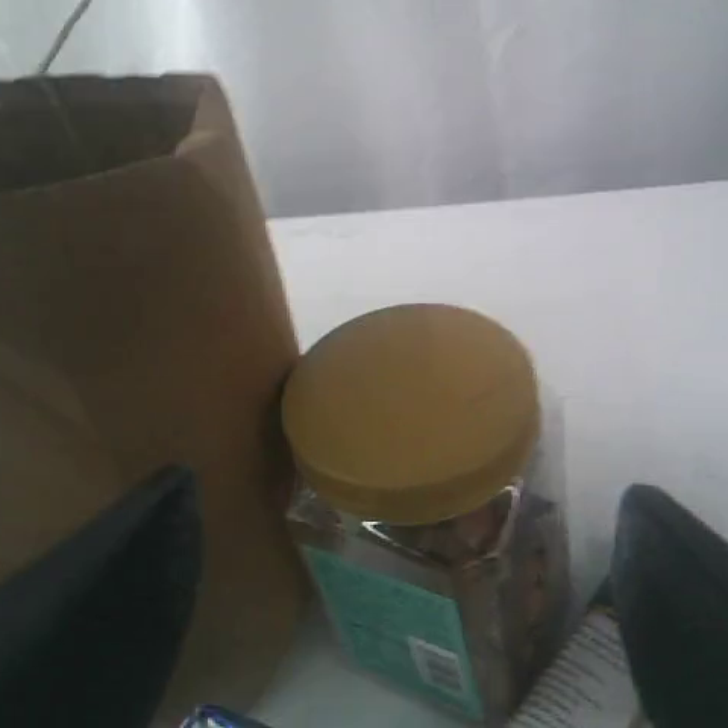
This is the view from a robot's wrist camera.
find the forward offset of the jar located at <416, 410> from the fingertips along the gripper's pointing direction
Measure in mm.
Roughly 142 millimeters.

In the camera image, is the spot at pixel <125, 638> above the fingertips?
No.

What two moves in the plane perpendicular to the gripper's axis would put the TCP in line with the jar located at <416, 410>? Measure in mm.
Right by 4 millimeters, down by 49 millimeters.

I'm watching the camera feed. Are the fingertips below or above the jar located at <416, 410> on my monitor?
Below.

